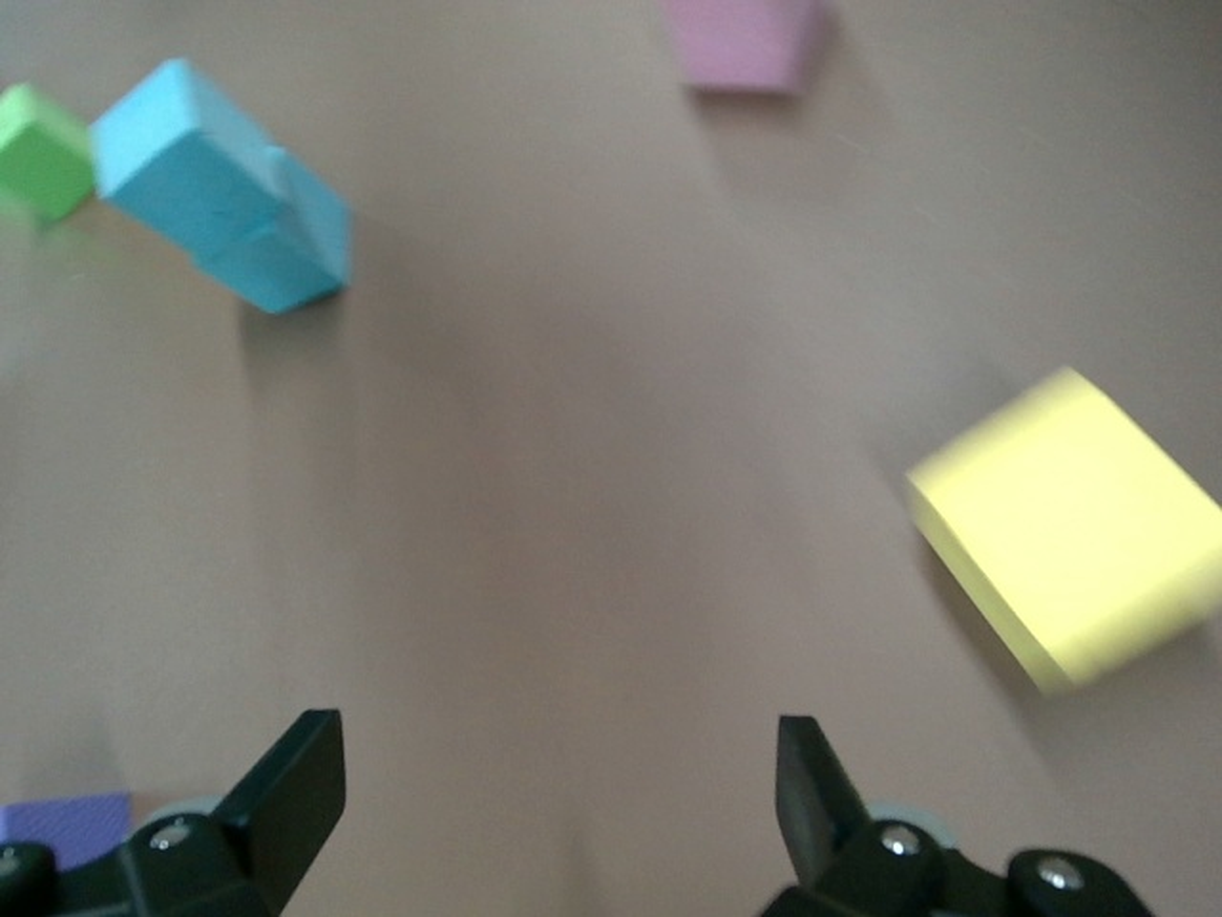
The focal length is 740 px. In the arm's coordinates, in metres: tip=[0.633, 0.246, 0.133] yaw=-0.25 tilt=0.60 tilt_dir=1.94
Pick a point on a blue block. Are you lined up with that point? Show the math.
Blue block: at (180, 153)
Spot straight below the gripper: (718, 730)
Error right in the picture ~ -0.215 m
Error up in the picture ~ 0.261 m
Picture right, in the arm's axes = (cos(yaw), sin(yaw)) = (cos(-0.25), sin(-0.25)) = (0.969, -0.247)
Picture up, in the arm's axes = (-sin(yaw), cos(yaw)) = (0.247, 0.969)
Move = error right * picture right + error up * picture up = -0.215 * (0.969, -0.247) + 0.261 * (0.247, 0.969) = (-0.144, 0.306) m
Target = tip + move = (0.633, 0.246) + (-0.144, 0.306) = (0.489, 0.552) m
Distance to move = sqrt((-0.144)**2 + 0.306**2) = 0.338 m
Lined up (within 0.02 m)? 0.338 >= 0.02, so no
